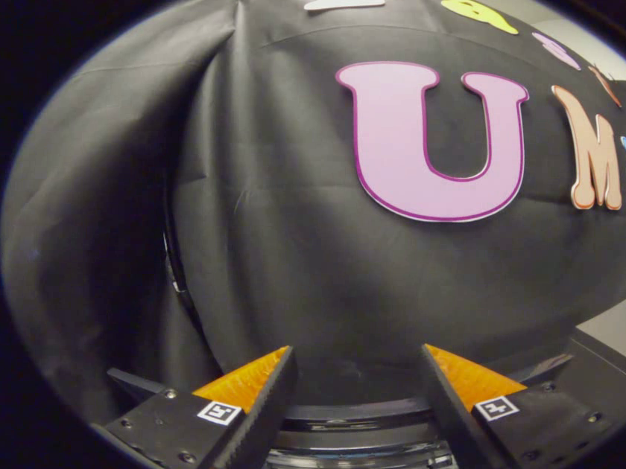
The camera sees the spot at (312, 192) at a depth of 334 millimeters.
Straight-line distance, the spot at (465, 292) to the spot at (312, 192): 292 millimeters.
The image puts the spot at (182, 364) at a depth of 280 millimeters.
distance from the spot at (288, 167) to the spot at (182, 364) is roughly 369 millimeters
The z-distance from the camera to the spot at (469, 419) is 46 millimeters.
